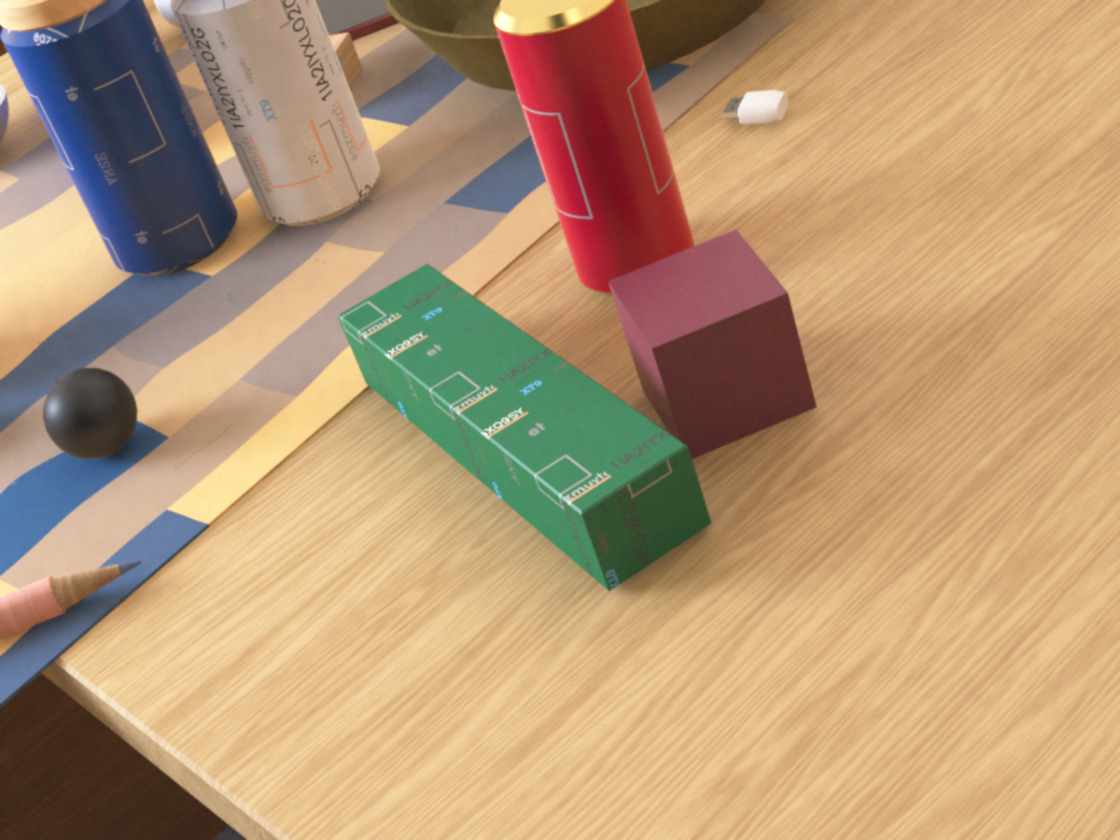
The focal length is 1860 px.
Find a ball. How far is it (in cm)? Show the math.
Position in the image: (90, 413)
Edge pixels: (43, 413), (136, 413)
Apparent size = 136 - 43 = 93 px
Real size: about 3.9 cm
Distance from the camera = focal length * real size / apparent size = 1860 * 3.9 / 93 = 78.0 cm
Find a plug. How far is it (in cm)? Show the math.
Position in the image: (757, 107)
Edge pixels: (724, 109), (786, 106)
Apparent size = sqrt((786 - 724)^2 + (109 - 106)^2) = 62 px
Real size: about 3.1 cm
Distance from the camera = focal length * real size / apparent size = 1860 * 3.1 / 62 = 93.0 cm
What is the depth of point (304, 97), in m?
0.89
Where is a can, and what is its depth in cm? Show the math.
Position in the image: (595, 133)
Edge pixels: (538, 154), (658, 115)
Apparent size = sqrt((658 - 538)^2 + (154 - 115)^2) = 126 px
Real size: about 5.2 cm
Distance from the camera = focal length * real size / apparent size = 1860 * 5.2 / 126 = 76.8 cm
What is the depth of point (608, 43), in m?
0.73
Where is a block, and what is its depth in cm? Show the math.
Position in the image: (714, 343)
Edge pixels: (679, 253), (753, 433)
Apparent size = sqrt((753 - 679)^2 + (433 - 253)^2) = 195 px
Real size: about 7.5 cm
Distance from the camera = focal length * real size / apparent size = 1860 * 7.5 / 195 = 71.5 cm
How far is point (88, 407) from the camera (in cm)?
78.9
